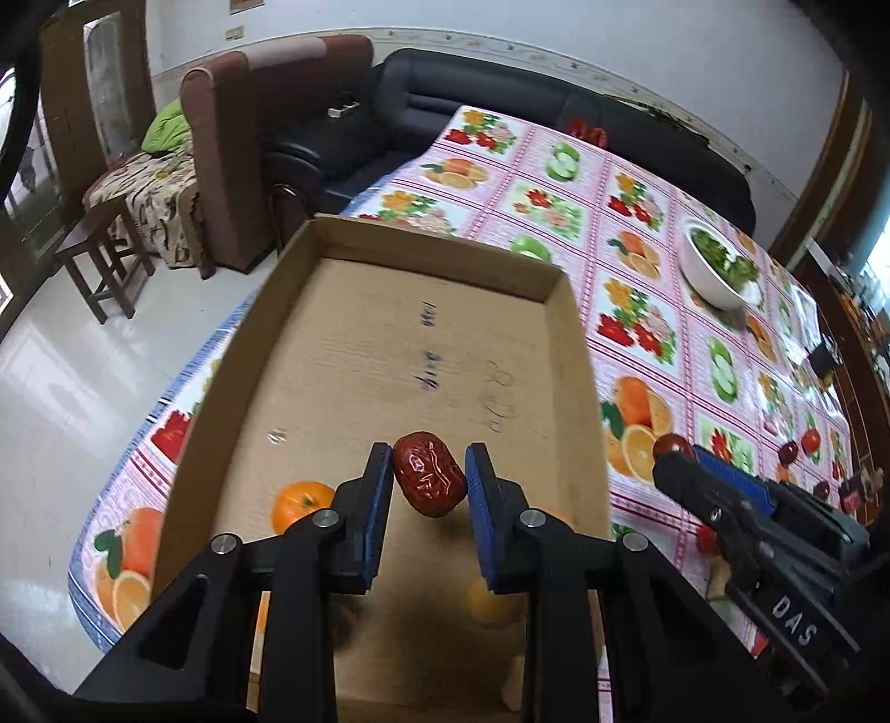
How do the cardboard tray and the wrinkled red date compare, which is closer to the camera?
the wrinkled red date

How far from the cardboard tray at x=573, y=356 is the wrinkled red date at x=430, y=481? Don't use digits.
six inches

